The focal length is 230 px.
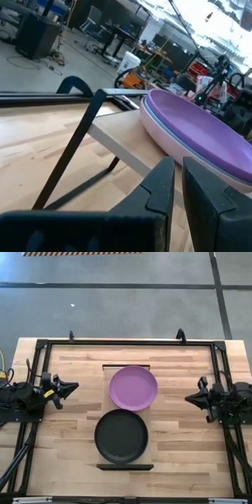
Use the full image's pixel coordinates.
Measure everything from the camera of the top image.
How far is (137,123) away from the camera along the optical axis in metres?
0.29

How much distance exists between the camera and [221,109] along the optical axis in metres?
0.57

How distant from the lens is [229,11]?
15.050 feet

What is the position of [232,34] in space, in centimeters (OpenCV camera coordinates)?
(229.8, -200.5, 463.6)

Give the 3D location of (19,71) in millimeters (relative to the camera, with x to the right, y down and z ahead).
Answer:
(-1325, -683, 3075)

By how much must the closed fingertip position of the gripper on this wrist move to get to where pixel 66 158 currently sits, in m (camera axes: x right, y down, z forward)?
(-0.086, 0.014, 0.139)

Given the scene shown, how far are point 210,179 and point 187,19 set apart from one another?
5629 mm

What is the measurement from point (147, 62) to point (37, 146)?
513.9cm

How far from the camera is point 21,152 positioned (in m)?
0.38

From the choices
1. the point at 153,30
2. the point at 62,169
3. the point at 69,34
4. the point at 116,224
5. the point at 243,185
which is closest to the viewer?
the point at 116,224

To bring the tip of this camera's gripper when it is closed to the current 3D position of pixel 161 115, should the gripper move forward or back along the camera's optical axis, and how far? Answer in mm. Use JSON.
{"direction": "forward", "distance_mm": 136}

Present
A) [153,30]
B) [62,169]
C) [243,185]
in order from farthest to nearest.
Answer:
[153,30]
[62,169]
[243,185]

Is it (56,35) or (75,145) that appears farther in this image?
(56,35)

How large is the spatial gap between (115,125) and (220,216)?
0.20 m

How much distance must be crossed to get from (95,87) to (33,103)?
11.470 ft

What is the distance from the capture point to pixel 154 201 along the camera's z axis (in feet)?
0.20

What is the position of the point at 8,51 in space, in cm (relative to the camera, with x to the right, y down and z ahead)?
(-163.3, -105.3, 346.8)

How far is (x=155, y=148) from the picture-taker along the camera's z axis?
25.7cm

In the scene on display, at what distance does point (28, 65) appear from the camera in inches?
135.02

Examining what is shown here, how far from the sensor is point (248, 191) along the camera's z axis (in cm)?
22.6

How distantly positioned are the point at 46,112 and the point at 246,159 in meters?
0.42

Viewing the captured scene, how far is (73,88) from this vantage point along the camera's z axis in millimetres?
712

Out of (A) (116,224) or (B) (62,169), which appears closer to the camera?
(A) (116,224)

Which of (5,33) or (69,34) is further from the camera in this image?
(69,34)

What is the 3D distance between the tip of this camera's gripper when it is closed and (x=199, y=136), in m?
0.22

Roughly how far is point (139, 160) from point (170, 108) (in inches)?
5.40

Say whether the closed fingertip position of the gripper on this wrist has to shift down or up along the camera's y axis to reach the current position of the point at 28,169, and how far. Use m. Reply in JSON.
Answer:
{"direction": "down", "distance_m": 0.044}
